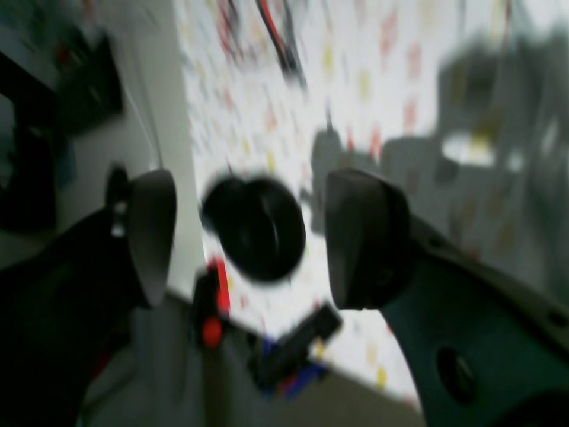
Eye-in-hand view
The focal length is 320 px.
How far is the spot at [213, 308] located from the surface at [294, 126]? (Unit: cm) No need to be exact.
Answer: 22 centimetres.
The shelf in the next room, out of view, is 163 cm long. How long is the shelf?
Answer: 163 cm
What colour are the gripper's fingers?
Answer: Black
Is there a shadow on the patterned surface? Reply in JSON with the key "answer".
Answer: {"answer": "yes"}
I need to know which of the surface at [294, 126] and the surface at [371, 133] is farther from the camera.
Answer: The surface at [294, 126].
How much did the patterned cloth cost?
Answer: Can't tell from the photo
